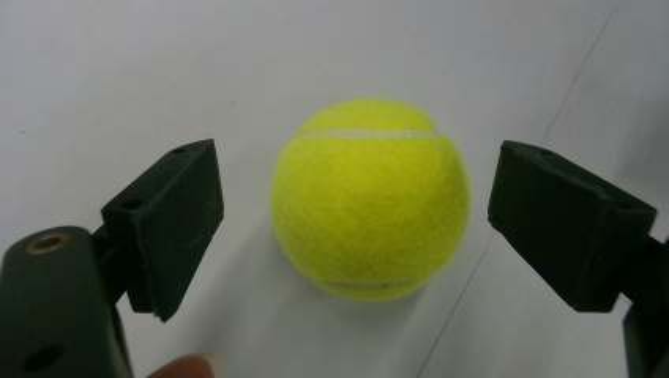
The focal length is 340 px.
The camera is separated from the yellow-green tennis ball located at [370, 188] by 8.8 centimetres.
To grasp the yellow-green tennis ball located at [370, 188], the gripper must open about 5.9 centimetres.
